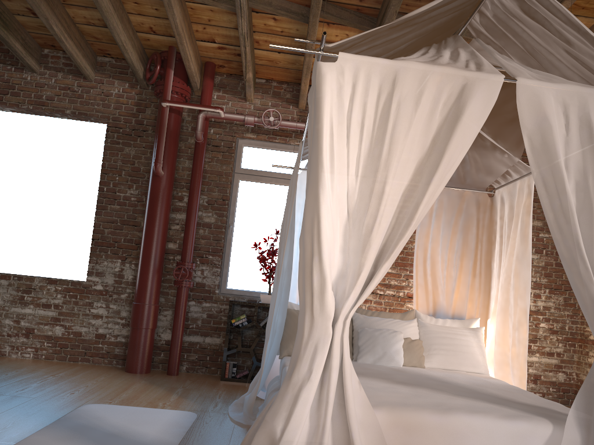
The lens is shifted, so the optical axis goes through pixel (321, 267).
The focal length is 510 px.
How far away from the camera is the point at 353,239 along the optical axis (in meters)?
2.34

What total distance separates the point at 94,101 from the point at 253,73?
1.81m

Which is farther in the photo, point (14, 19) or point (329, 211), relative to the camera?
point (14, 19)

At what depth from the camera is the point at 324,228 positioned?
2.22 m

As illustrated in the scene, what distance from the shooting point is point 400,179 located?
2.31 m

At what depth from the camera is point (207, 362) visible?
5.63 meters

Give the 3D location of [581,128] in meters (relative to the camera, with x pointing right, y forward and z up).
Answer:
(1.22, 2.41, 0.65)

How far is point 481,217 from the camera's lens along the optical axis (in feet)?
15.3

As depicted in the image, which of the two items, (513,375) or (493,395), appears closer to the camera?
(493,395)

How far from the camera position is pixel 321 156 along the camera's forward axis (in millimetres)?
2233

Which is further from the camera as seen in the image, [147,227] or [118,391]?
[147,227]

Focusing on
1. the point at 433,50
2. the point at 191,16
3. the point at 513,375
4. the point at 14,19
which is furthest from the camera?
the point at 14,19

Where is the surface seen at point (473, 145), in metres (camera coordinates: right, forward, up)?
(1.20, 4.08, 0.97)

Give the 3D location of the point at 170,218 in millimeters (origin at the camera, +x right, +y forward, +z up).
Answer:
(-1686, 5660, 531)

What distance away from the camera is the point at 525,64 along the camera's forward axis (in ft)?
9.67

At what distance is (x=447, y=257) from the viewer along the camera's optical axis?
15.2 ft

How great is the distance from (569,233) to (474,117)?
2.30 feet

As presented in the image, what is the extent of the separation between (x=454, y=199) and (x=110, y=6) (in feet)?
11.2

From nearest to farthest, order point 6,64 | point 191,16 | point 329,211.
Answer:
point 329,211
point 191,16
point 6,64

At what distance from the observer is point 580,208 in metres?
2.44

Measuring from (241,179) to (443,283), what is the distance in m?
2.63

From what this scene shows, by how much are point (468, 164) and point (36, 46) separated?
15.4ft

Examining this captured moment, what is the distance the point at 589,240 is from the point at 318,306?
4.36 ft
